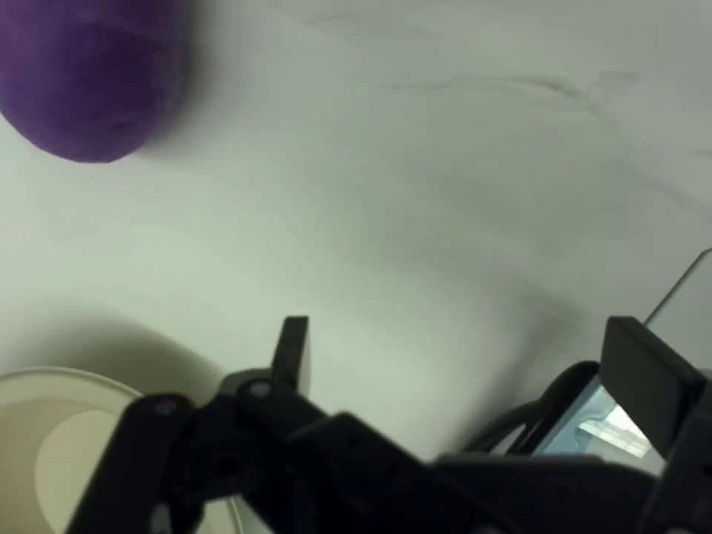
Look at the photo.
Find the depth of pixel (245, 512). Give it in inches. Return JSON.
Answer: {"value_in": 10.6}
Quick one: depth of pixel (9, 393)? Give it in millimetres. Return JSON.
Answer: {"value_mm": 231}
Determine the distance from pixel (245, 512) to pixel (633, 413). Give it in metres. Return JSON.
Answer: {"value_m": 0.197}
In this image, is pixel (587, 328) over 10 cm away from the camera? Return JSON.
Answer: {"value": true}
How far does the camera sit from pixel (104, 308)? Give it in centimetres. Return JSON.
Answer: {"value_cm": 25.8}
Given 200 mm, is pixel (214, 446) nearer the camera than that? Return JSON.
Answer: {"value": true}
